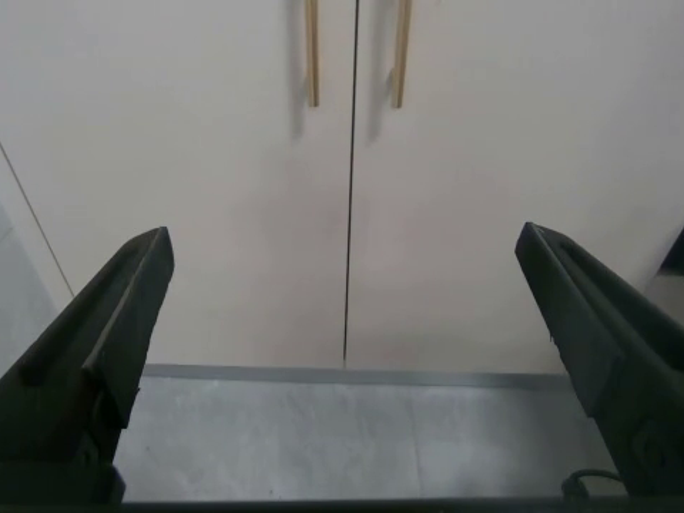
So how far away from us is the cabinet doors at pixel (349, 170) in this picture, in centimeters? approx. 53.4 centimeters
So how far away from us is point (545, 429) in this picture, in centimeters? approx. 82.4 centimeters
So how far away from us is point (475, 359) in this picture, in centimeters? approx. 75.8 centimeters
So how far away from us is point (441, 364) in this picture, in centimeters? approx. 76.5 centimeters
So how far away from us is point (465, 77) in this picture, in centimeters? approx. 46.9 centimeters
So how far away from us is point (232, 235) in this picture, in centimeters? approx. 59.2 centimeters
